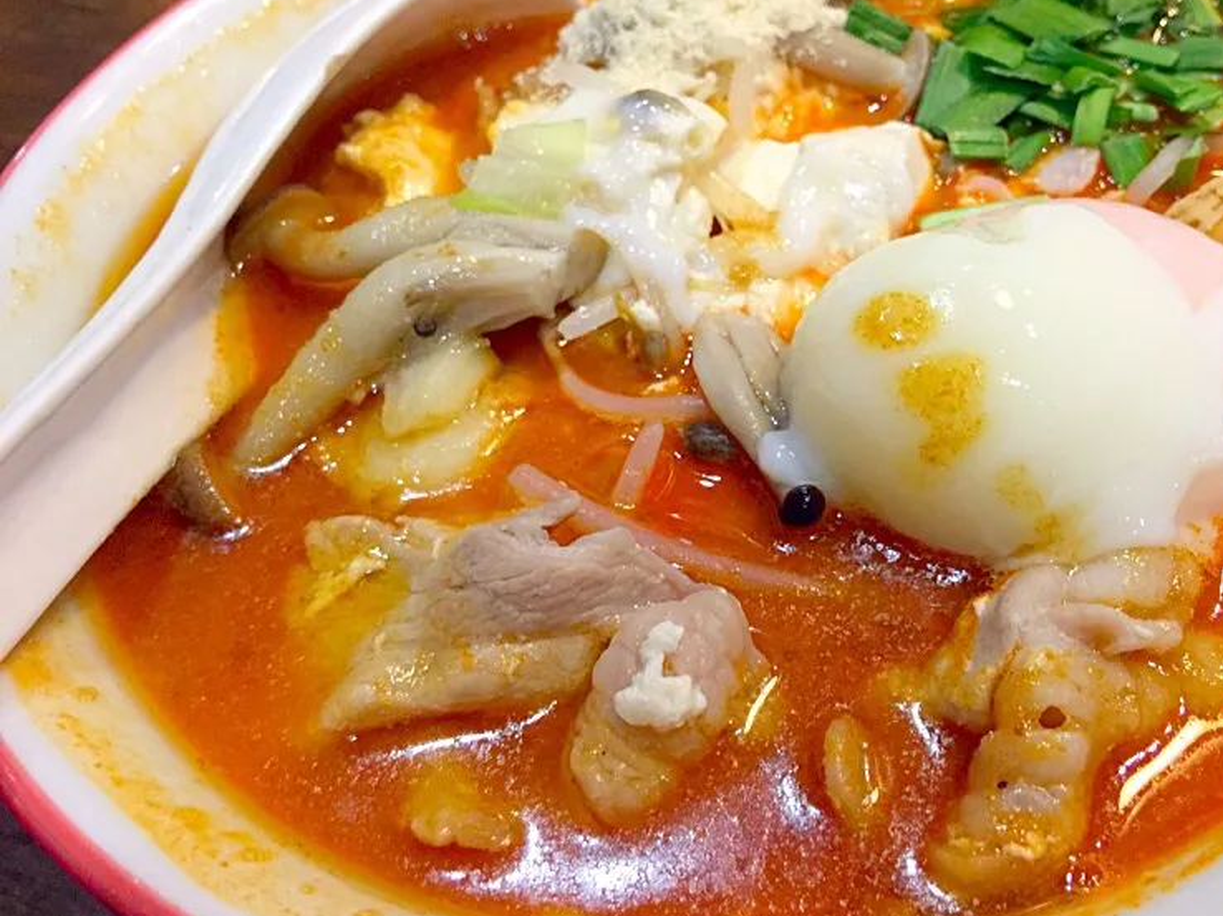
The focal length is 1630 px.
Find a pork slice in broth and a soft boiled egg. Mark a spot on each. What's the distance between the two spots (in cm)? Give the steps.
Pork slice in broth: at (497, 621), depth ≈ 16.9 cm
Soft boiled egg: at (1046, 385), depth ≈ 17.3 cm
Gap across the image ≈ 6.3 cm
Depth gap = 17.3 − 16.9 = 0.4 cm
Straight-line distance = √(gap across the image² + depth gap²) = √(6.3² + 0.4²) = 6.3 cm
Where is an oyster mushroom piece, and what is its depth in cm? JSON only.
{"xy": [405, 317], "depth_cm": 19.2}
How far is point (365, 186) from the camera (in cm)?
21.9
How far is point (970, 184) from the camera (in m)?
0.221
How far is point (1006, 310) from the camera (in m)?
0.176
